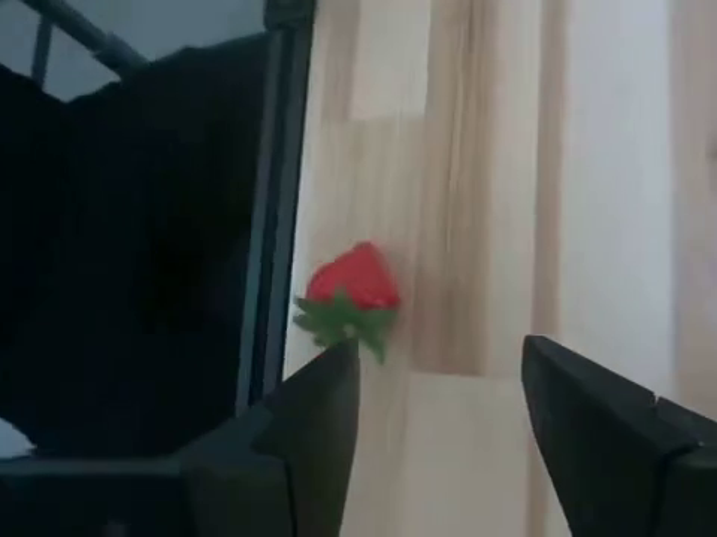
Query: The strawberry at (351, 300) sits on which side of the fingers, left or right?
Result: left
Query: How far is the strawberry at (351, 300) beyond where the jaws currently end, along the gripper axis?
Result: 4.9 cm
